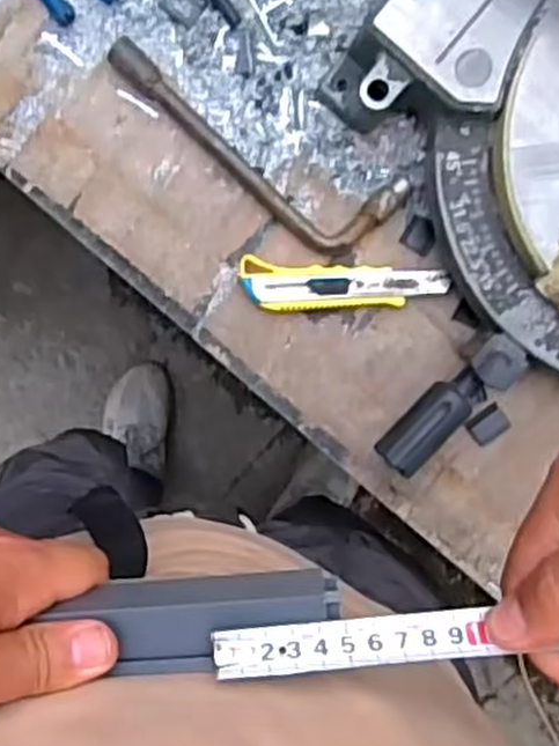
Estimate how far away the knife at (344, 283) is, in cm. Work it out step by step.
Edges: (237, 275), (449, 291)
Physical size across the view ≈ 17.6 cm
Size in the image = √((449 - 237)² + (291 - 275)²) = 213 px
Focal length ≈ 850 px
Distance from the camera = focal length · physical size / size in the image = 850 · 17.6 / 213 = 70.2 cm
